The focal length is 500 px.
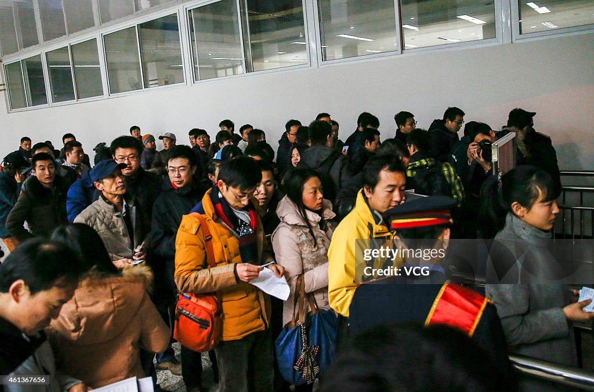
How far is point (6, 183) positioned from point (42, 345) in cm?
442

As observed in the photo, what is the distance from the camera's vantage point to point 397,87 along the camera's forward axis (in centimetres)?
764

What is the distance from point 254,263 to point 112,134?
1070 centimetres

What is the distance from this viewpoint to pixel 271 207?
11.2 feet

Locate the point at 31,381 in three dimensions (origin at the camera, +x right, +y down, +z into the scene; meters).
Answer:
(-0.78, 0.54, 1.46)

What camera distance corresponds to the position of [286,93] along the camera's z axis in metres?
8.89

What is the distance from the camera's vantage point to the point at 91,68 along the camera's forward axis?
1269 centimetres

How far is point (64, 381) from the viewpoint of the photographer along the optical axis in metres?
1.66

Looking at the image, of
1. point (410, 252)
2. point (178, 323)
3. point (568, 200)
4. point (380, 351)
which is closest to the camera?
point (380, 351)

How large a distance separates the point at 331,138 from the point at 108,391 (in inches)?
137

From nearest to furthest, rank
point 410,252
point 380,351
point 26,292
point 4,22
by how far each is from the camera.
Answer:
point 380,351 < point 26,292 < point 410,252 < point 4,22

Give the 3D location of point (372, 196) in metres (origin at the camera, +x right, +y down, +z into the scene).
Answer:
(0.37, 0.00, 2.44)

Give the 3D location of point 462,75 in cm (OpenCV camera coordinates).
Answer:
(234, -171, 703)

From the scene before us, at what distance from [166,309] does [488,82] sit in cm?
544

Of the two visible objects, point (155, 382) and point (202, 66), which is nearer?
point (155, 382)

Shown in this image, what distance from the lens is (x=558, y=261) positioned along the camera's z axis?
2.07 meters

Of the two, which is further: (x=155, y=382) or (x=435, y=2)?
(x=435, y=2)

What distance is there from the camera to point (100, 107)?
1243 cm

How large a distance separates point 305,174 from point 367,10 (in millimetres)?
6004

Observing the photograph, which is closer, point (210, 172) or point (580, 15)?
point (210, 172)

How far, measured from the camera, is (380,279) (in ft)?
6.04

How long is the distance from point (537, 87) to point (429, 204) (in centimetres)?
560

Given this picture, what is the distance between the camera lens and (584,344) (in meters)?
3.49
